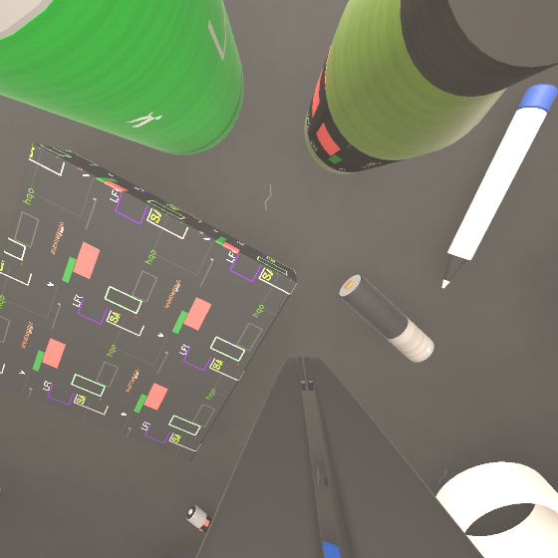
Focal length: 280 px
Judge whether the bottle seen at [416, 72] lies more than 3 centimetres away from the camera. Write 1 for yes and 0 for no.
1
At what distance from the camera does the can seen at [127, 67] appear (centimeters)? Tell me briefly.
The can seen at [127, 67] sits about 5.8 centimetres away.
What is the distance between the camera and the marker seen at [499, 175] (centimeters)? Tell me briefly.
Estimated at 14.4 centimetres.
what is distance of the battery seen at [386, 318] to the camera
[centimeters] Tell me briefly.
That's 16.1 centimetres.
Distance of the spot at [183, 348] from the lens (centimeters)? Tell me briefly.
It's about 15.7 centimetres away.
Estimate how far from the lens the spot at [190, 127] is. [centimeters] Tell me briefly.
It's roughly 10.5 centimetres from the lens.
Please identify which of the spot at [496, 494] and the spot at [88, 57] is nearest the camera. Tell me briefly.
The spot at [88, 57], it seems.
